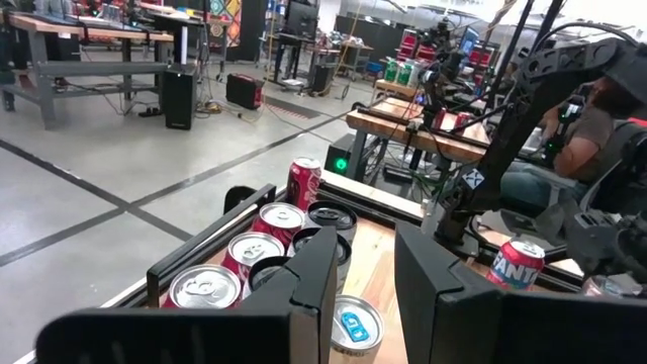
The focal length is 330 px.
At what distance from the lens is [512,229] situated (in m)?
2.009

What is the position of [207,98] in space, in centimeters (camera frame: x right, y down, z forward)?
(-154.4, -112.8, 427.8)

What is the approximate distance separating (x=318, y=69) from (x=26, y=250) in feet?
15.561

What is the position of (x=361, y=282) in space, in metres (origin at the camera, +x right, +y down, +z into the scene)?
(0.062, 0.168, 0.563)

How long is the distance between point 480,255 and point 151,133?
10.942 feet

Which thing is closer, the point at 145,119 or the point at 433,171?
the point at 433,171

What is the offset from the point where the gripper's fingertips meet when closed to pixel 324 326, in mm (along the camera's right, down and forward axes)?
(-10, 13, -36)

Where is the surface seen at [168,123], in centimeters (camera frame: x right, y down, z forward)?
(-168.5, -65.2, 349.1)

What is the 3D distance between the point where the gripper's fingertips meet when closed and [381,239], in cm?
61.1

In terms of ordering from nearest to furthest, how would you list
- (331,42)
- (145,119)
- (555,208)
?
1. (555,208)
2. (145,119)
3. (331,42)

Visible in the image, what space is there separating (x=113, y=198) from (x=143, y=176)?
1.240ft

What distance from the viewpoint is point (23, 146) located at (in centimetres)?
251.5

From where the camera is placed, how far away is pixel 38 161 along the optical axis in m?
2.373

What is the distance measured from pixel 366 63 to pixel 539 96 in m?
5.277

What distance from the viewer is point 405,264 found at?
0.288ft

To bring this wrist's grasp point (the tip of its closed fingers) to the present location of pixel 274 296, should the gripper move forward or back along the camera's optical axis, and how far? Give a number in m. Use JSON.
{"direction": "back", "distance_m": 0.048}

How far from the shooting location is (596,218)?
466 mm

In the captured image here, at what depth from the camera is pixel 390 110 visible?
6.564 ft

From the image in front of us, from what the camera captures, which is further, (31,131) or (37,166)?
(31,131)

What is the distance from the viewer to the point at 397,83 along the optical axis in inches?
81.14

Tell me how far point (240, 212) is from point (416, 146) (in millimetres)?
1502

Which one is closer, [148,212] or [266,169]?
[148,212]

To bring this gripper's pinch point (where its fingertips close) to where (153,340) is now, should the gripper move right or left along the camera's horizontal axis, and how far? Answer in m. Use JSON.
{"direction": "left", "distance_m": 0.029}

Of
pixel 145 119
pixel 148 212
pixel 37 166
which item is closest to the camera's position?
pixel 148 212

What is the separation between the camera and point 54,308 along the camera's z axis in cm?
135.7

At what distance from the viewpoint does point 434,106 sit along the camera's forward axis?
5.949ft

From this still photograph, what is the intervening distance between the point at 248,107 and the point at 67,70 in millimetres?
2189
